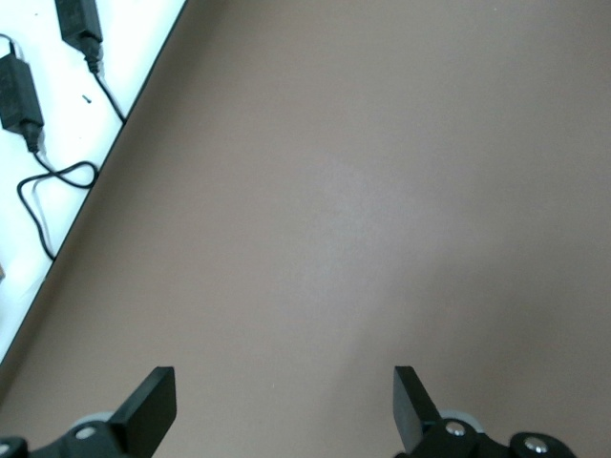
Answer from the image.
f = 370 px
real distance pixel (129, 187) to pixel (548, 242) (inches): 19.4
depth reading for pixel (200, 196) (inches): 18.0
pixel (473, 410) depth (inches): 14.5
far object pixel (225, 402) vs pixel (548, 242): pixel (225, 402)
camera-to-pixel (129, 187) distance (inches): 19.1
